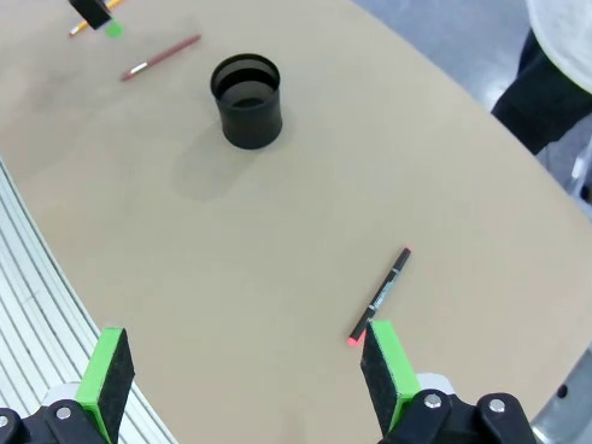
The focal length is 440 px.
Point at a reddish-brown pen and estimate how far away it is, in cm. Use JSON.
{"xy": [187, 42], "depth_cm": 65.3}
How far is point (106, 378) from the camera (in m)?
0.113
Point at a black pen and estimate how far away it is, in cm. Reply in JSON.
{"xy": [402, 257], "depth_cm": 49.6}
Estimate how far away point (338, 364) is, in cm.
47.1
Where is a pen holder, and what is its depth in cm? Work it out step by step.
Pixel: (246, 80)
Edges: (243, 54), (248, 148)
Size in pixels = sqrt((248 - 243)**2 + (148 - 54)**2) = 94 px
Actual size ~ 12.1 cm
Depth = focal length * actual size / size in pixels = 440 * 12.1 / 94 = 56.6 cm
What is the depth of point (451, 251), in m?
0.499
